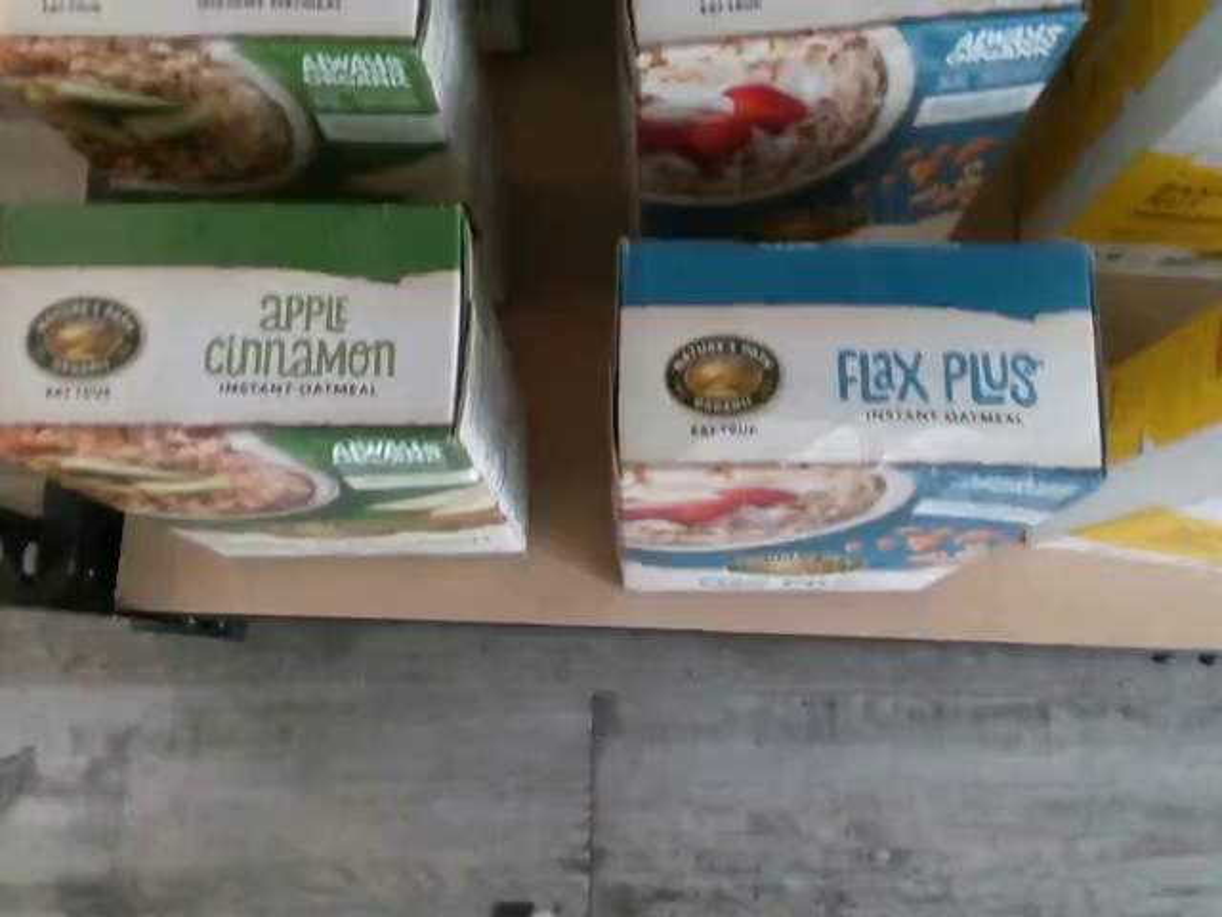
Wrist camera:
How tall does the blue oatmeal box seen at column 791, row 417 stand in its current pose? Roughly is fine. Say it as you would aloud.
twenty-one centimetres

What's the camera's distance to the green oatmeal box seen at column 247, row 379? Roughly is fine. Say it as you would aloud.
thirty centimetres

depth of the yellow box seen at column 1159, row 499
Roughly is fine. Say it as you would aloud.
thirty-seven centimetres

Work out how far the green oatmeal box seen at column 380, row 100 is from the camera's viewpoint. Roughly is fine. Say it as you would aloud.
thirty-four centimetres

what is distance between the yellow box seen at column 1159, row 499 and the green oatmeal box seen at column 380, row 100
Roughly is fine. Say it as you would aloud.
twenty-seven centimetres

